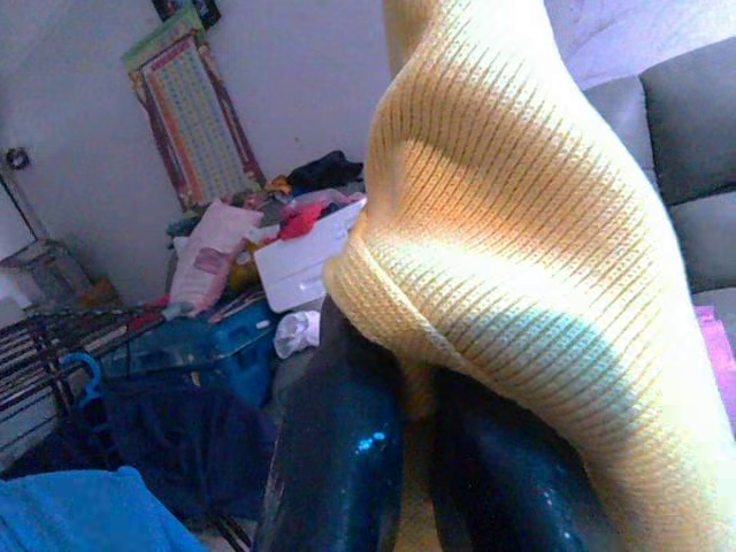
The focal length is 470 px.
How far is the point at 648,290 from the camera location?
0.204 ft

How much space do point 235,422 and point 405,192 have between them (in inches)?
33.78

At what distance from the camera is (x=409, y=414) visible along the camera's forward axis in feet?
0.22

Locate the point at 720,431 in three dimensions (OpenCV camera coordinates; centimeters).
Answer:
(5.1, 2.3, 6.7)

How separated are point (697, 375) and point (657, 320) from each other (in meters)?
0.01

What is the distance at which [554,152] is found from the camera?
0.06m

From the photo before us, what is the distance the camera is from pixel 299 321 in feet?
3.78

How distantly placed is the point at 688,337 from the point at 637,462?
0.02 meters

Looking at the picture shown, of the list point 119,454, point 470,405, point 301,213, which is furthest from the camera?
point 301,213

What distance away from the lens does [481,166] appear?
6.6 centimetres

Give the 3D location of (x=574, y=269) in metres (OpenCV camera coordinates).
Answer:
(0.027, -0.001, 0.062)

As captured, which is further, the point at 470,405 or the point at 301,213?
the point at 301,213

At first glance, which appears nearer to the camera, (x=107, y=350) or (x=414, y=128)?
(x=414, y=128)

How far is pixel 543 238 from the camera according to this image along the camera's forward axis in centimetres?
6.4

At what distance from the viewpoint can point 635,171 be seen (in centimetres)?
6.3

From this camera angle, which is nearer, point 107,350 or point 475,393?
point 475,393

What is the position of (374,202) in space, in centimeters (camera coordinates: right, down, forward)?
(0.1, -1.2, 7.4)

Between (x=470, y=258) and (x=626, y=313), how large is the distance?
0.071 ft

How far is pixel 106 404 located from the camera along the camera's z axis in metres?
0.80

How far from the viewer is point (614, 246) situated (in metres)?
0.06

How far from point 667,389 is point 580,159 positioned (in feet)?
0.11

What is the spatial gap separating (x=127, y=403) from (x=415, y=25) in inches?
35.20

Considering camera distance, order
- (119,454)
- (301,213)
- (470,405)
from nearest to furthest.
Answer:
(470,405), (119,454), (301,213)
